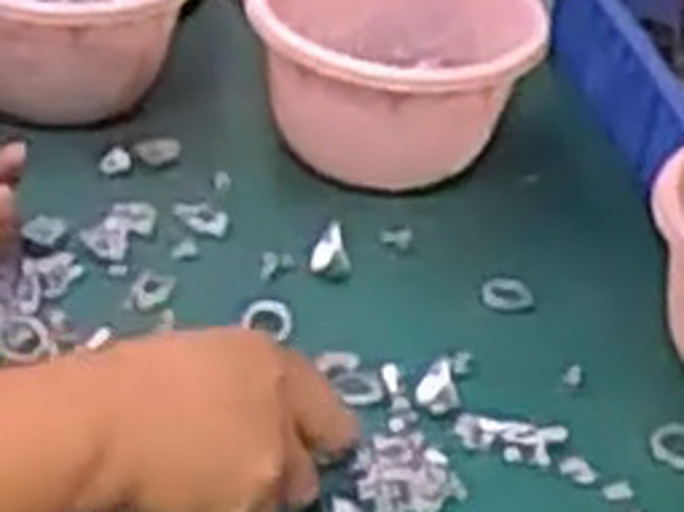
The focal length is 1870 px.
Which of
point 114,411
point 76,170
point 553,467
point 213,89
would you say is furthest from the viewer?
point 213,89

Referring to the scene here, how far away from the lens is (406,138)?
93.0 cm

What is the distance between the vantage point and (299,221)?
2.982ft

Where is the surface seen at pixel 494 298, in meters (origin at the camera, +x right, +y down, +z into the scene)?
(0.071, 0.020, 0.884)

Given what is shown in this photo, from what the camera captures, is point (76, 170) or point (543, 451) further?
point (76, 170)

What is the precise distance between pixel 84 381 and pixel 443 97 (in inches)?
11.98

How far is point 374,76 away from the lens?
0.89 m

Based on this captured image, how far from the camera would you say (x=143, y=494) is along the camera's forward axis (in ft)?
2.17

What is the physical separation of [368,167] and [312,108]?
0.05 metres

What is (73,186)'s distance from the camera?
0.92 meters

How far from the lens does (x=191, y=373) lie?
67.1cm

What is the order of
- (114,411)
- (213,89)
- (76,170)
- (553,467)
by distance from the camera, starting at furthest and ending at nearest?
(213,89), (76,170), (553,467), (114,411)

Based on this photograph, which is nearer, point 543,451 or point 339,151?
point 543,451

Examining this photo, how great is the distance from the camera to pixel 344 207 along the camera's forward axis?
0.94m

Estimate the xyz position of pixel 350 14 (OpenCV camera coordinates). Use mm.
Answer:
(4, -128, 993)

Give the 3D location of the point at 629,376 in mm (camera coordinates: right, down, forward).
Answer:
(127, 54, 844)

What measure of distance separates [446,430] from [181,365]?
0.17m

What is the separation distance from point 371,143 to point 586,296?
0.13 meters

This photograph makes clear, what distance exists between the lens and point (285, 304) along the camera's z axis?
86.0cm

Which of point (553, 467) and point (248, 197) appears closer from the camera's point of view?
point (553, 467)

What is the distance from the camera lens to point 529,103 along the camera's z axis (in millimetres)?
1011

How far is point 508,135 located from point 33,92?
24.7 centimetres

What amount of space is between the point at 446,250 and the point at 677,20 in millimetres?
247
